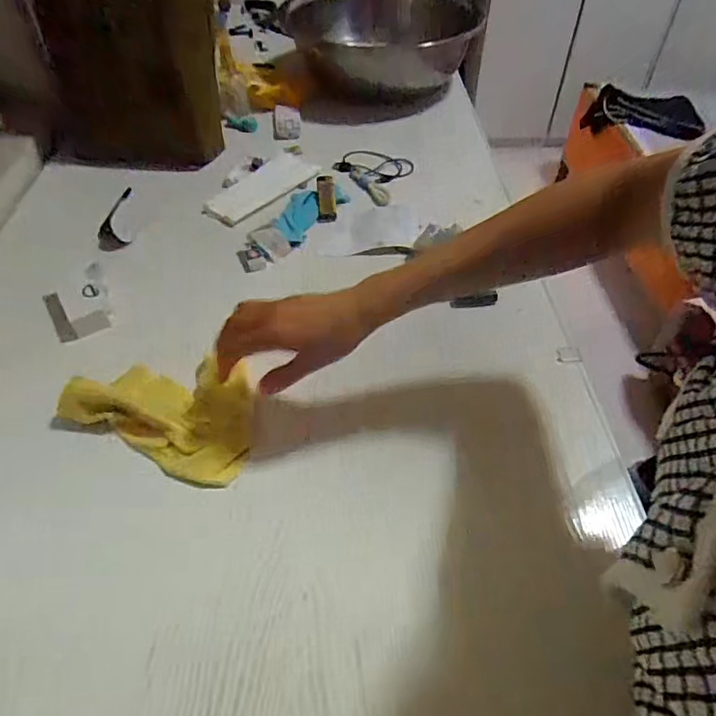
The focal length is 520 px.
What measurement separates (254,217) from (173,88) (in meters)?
0.320

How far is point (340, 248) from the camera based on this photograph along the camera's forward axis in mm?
678

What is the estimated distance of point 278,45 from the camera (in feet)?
3.812

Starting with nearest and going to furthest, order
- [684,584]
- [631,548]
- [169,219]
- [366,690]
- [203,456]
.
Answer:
[684,584], [631,548], [366,690], [203,456], [169,219]

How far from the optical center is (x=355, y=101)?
3.016 ft

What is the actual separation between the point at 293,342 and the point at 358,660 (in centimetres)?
24.5

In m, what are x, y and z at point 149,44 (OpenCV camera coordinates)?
(-0.304, -0.459, 0.759)

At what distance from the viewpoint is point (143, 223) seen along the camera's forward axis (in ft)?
2.291

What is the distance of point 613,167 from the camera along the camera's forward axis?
378 mm

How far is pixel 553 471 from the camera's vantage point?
490 mm

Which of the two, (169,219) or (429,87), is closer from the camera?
(169,219)

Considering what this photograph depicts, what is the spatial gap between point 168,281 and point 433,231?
371 mm

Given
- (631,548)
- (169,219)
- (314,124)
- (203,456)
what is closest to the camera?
(631,548)

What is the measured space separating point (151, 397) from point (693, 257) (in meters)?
0.460

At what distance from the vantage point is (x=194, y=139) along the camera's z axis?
100.0cm

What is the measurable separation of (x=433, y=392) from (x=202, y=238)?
16.21 inches

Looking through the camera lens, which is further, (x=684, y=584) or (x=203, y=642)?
(x=203, y=642)

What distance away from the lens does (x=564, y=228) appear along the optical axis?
0.402 m

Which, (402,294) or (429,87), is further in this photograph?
(429,87)

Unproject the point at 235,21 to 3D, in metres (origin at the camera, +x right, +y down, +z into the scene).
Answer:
(-0.319, -0.881, 1.345)

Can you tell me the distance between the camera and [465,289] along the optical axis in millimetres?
434

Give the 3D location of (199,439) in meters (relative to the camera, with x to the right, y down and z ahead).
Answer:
(-0.143, 0.073, 0.486)

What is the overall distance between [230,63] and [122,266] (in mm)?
451
